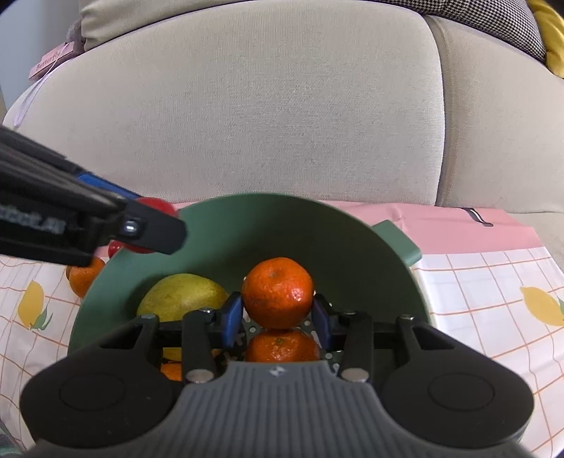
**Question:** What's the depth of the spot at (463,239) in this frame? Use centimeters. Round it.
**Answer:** That's 24 cm.

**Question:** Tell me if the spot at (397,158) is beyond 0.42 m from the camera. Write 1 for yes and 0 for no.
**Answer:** 0

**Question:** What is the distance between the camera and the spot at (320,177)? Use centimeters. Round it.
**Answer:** The camera is 32 cm from the spot at (320,177).

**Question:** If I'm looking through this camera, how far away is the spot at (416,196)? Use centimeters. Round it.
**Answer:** 33 cm or so.

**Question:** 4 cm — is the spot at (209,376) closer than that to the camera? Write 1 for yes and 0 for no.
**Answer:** 0

